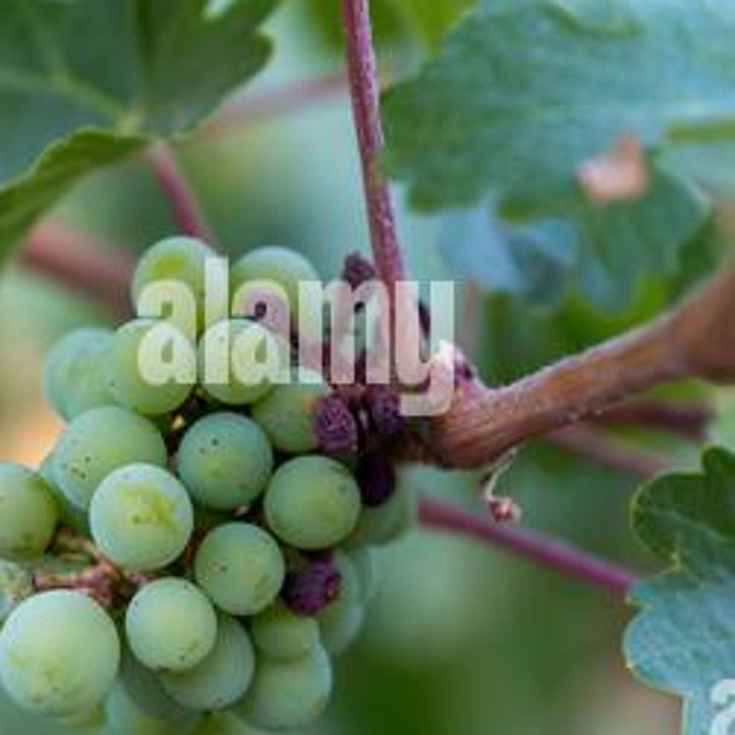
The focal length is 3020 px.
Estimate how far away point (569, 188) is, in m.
0.37
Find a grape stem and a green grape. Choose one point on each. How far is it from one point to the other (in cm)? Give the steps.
Grape stem: pixel (528, 546), depth ≈ 39.5 cm
Green grape: pixel (60, 654), depth ≈ 31.2 cm
Gap across the image ≈ 5.5 cm
Depth gap = 39.5 − 31.2 = 8.3 cm
Total distance = √(gap across the image² + depth gap²) = √(5.5² + 8.3²) = 10.0 cm
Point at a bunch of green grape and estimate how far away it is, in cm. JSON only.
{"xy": [183, 531], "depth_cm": 31.9}
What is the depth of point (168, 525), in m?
0.32
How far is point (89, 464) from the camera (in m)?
0.32
